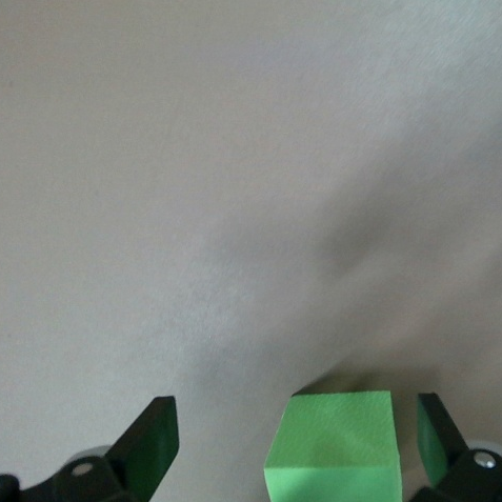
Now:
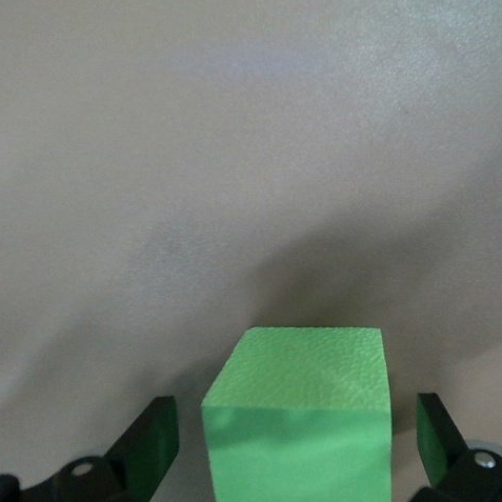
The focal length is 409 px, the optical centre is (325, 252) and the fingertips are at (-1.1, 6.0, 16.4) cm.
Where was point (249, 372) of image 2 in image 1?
[294, 438]
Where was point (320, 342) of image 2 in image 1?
[344, 407]
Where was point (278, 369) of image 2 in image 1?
[314, 435]
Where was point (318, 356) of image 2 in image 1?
[342, 421]
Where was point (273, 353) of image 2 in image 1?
[309, 419]
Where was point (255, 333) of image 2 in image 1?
[295, 401]
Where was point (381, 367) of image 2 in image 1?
[388, 429]
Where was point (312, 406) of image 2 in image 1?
[338, 465]
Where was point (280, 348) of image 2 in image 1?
[315, 415]
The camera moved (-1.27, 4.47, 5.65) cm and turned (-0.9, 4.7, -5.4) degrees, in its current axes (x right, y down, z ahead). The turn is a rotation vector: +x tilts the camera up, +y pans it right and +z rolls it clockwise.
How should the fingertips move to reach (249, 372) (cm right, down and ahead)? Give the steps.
Same point in image 1: (294, 438)
Lens distortion: small
With the camera's turn undone = (294, 438) rotated by (0.9, -4.7, 5.4) degrees = (243, 427)
Disparity in y = 427 - 372 = 55 px
Pixels from centre = 427 - 252 = 175 px
Depth = (focal length * move down - pixels from centre * move ahead) / disparity = (409 * 4.47 - 175 * 5.65) / 55 = (1828.23 - 988.75) / 55 = 839.48 / 55 = 15.3 cm
Right of the camera = (x - centre x) * depth / focal length = (249 - 325) * 15.3 / 409 = -2.8 cm
Down from the camera = (y - centre y) * depth / focal length = (372 - 252) * 15.3 / 409 = 4.5 cm
Offset = (right, down, depth) - fingertips = (-2.8, 4.5, 15.3) - (-1.1, 6.0, 16.4) = (-1.7, -1.5, -1.1) cm
Between the fingers? maybe
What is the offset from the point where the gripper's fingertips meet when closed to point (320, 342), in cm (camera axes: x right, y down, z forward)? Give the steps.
Same point in image 1: (344, 407)
Lens distortion: small
With the camera's turn undone = (344, 407) rotated by (0.9, -4.7, 5.4) degrees = (296, 399)
Disparity in y = 399 - 342 = 57 px
Pixels from centre = 399 - 252 = 147 px
Depth = (focal length * move down - pixels from centre * move ahead) / disparity = (409 * 4.47 - 147 * 5.65) / 57 = (1828.23 - 830.55) / 57 = 997.68 / 57 = 17.5 cm
Right of the camera = (x - centre x) * depth / focal length = (320 - 325) * 17.5 / 409 = -0.2 cm
Down from the camera = (y - centre y) * depth / focal length = (342 - 252) * 17.5 / 409 = 3.9 cm
Offset = (right, down, depth) - fingertips = (-0.2, 3.9, 17.5) - (-1.1, 6.0, 16.4) = (0.9, -2.1, 1.1) cm
Between the fingers? no
